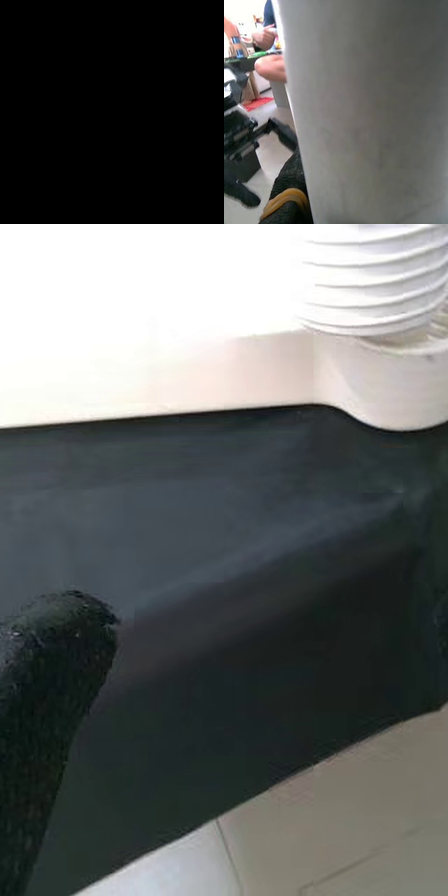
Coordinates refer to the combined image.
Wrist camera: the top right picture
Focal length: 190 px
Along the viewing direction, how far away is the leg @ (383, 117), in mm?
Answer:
48 mm
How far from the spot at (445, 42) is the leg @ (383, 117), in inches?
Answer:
0.9 in
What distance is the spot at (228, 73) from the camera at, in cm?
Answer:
18.9 cm
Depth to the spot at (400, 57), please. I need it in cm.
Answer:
4.4 cm
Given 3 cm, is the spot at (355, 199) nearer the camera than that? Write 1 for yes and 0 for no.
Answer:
0
